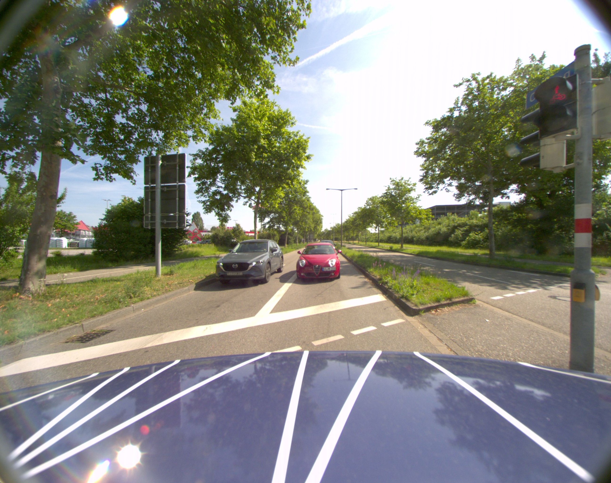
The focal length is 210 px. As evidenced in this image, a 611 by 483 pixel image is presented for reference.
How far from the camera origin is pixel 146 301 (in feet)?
18.7

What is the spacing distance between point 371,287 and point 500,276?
7853 millimetres

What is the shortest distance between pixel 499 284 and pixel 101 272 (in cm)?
1834

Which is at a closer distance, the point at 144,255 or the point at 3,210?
the point at 3,210

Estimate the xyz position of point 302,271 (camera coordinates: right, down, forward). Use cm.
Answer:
(-15, 103, 795)

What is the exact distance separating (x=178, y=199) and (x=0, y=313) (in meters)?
5.35

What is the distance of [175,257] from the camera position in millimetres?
18709

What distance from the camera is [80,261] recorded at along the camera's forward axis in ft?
47.9

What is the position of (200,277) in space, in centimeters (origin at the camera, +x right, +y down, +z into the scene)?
(-456, 144, 921)

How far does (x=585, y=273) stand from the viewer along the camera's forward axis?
9.79 metres

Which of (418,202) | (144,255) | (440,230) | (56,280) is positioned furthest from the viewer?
(440,230)

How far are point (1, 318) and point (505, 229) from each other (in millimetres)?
39214

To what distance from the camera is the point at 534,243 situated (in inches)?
903

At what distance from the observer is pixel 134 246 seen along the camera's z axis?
14808 millimetres

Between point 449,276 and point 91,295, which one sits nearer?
point 91,295

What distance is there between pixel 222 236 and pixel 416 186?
29384mm

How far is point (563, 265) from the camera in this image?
47.2 feet

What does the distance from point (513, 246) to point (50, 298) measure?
37181 mm

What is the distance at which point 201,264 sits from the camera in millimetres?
12526

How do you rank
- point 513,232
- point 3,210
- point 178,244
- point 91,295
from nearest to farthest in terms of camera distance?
point 91,295 < point 3,210 < point 178,244 < point 513,232

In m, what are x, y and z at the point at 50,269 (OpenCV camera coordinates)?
(-13.77, 1.38, 11.52)

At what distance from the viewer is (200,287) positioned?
24.9 ft

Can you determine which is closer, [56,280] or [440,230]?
[56,280]
